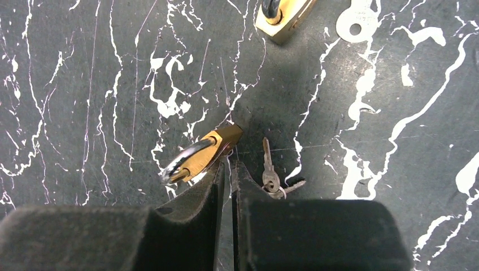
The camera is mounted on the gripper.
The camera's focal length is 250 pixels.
Report fingertip-to-brass padlock located at (198, 156) range. Give it in centimeters.
2.4
Looking at this frame, how far are the fingertips from the key located at (270, 176)? Give it in centimeters.
3.0
